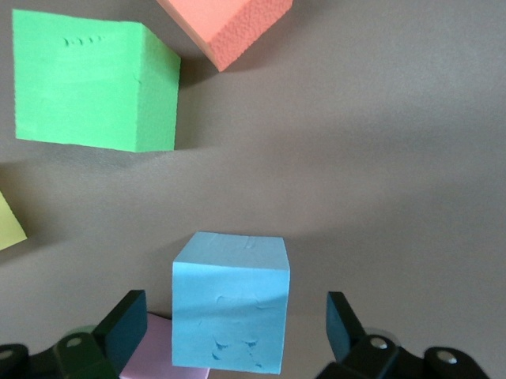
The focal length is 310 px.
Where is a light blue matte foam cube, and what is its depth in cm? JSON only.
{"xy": [231, 279], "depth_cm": 15.7}
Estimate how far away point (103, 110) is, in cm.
14.7
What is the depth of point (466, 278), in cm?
21.6
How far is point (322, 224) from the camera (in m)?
0.21
